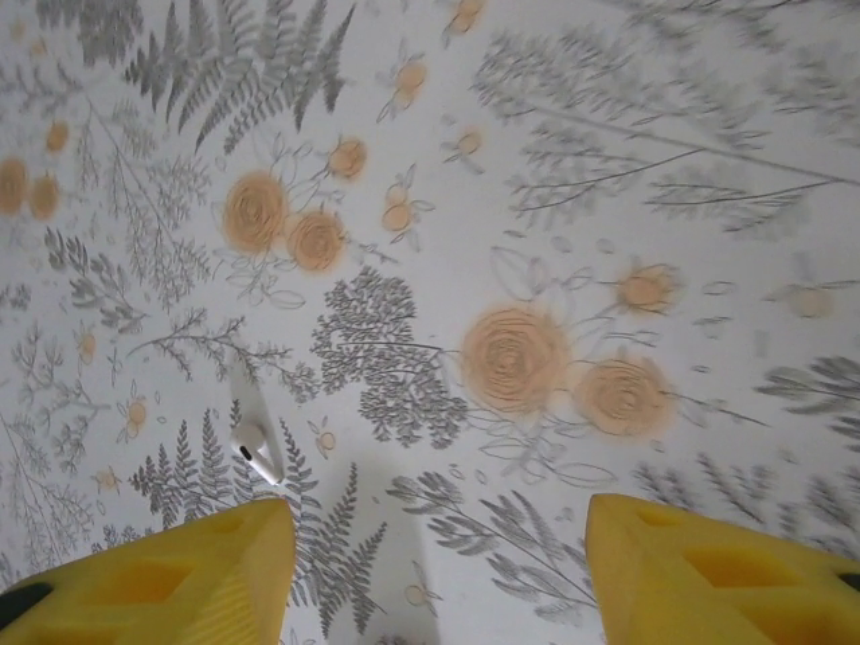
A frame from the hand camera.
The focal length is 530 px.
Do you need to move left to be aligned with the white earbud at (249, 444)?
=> Yes.
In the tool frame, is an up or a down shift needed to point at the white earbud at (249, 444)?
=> Down.
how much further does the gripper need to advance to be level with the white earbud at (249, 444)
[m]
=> 0.123 m.
